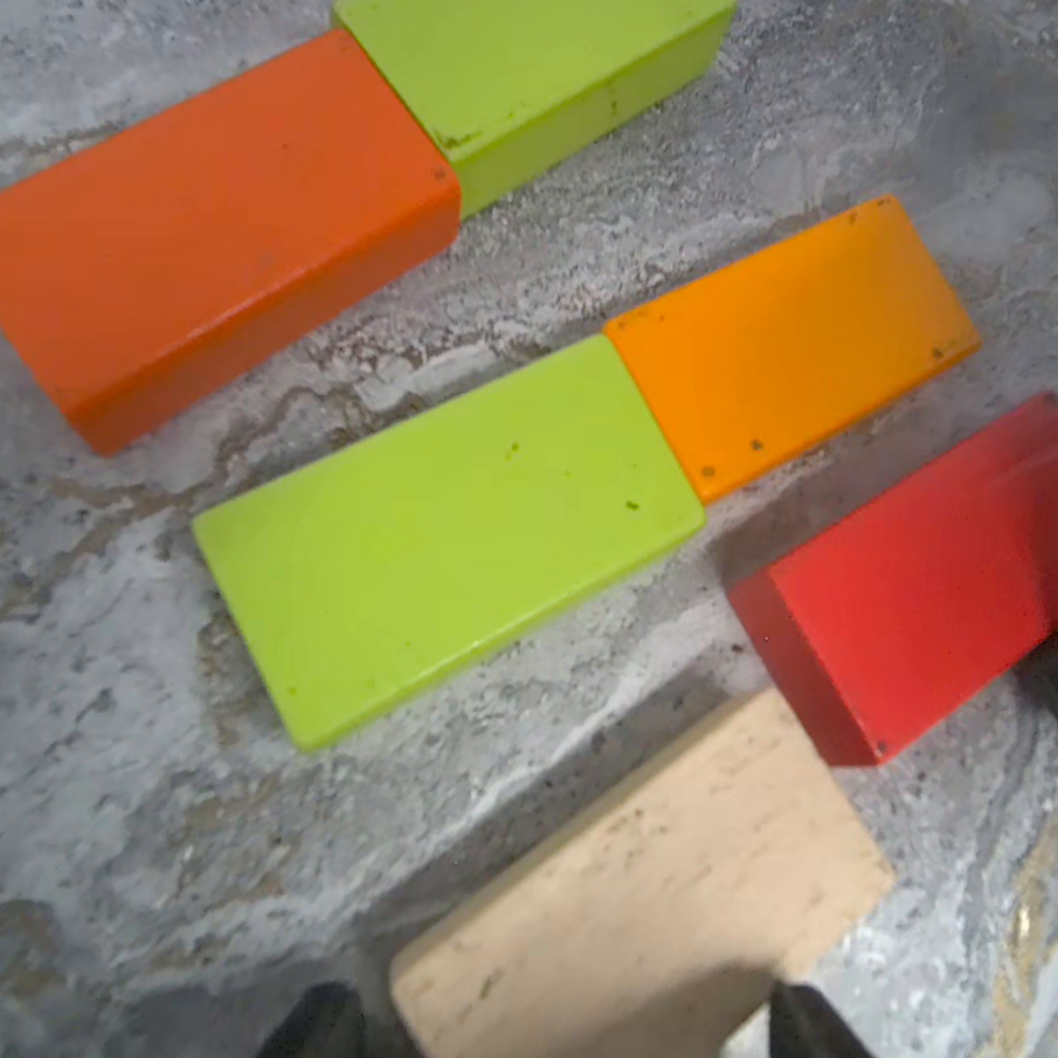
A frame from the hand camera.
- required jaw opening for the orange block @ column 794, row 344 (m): 0.03
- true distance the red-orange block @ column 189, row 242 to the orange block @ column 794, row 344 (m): 0.08
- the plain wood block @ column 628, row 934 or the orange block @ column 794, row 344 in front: plain wood block
